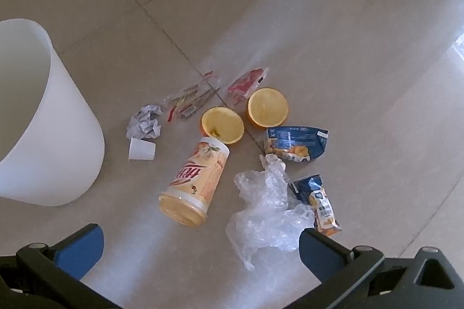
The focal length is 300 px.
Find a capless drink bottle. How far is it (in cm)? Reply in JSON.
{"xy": [197, 183], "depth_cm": 46.8}
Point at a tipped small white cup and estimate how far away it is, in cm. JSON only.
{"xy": [141, 149], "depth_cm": 53.1}
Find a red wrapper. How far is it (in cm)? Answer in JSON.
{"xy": [245, 85], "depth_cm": 52.5}
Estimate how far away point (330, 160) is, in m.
0.553
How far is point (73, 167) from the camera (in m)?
0.428
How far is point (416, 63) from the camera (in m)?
0.626
